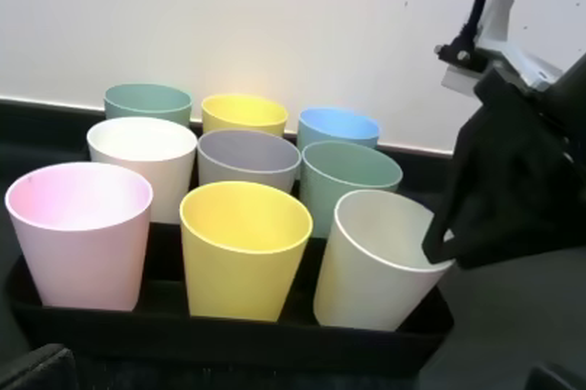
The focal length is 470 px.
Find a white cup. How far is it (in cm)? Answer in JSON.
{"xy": [379, 276], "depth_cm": 25.4}
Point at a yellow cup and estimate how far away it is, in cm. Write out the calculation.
Location: (247, 223)
Opposite edges: (238, 318), (248, 182)
Size in the image = sqrt((248 - 238)^2 + (318 - 182)^2) = 136 px
True size ≈ 8.3 cm
Distance = focal length * true size / size in the image = 470 * 8.3 / 136 = 28.7 cm
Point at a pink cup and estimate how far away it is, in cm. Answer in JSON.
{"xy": [79, 202], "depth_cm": 28.3}
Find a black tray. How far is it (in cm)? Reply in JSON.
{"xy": [154, 332], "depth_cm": 26.0}
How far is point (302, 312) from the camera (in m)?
0.331
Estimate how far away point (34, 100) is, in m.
0.469
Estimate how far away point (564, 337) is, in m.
0.363
